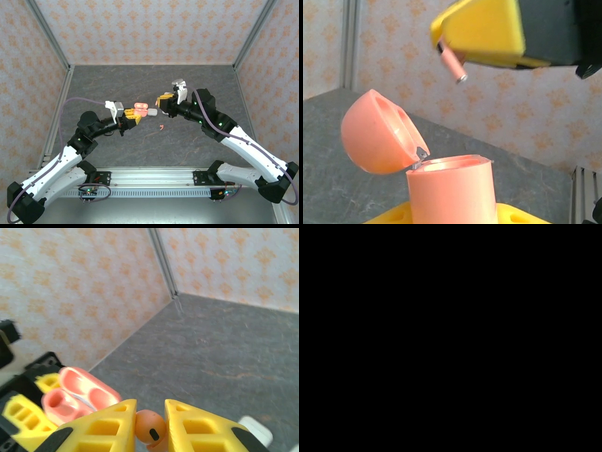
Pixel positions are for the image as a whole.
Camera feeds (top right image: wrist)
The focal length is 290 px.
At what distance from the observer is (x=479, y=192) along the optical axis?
6.5 centimetres

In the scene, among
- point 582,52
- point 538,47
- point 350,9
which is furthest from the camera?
point 350,9

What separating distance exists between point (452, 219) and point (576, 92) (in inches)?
27.81

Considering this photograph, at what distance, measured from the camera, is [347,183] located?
53.0 centimetres

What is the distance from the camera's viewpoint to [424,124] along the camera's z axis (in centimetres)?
79.0

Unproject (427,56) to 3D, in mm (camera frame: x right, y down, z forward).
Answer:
(-69, -156, 819)

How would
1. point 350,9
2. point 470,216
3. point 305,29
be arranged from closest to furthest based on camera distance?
point 470,216 → point 305,29 → point 350,9

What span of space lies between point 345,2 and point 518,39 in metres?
0.82

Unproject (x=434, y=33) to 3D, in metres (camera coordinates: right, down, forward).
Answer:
(-0.010, -0.043, 0.158)

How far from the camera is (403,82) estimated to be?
87.5 cm

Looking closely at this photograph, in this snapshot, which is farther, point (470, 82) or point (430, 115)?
point (430, 115)

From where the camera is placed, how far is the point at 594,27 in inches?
6.23

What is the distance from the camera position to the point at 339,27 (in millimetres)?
850

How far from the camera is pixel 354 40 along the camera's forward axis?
87.7 cm

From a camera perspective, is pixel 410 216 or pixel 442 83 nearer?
pixel 410 216

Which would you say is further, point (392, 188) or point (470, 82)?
point (470, 82)

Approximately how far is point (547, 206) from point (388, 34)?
0.62 meters

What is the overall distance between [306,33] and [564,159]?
74.5cm

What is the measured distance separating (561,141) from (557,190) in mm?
153

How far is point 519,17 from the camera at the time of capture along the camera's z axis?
13.5 centimetres

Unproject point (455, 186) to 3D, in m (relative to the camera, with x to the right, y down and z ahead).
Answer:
(0.001, 0.016, 0.063)

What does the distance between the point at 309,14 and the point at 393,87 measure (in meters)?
0.29

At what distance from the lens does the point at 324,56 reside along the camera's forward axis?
83.8 cm
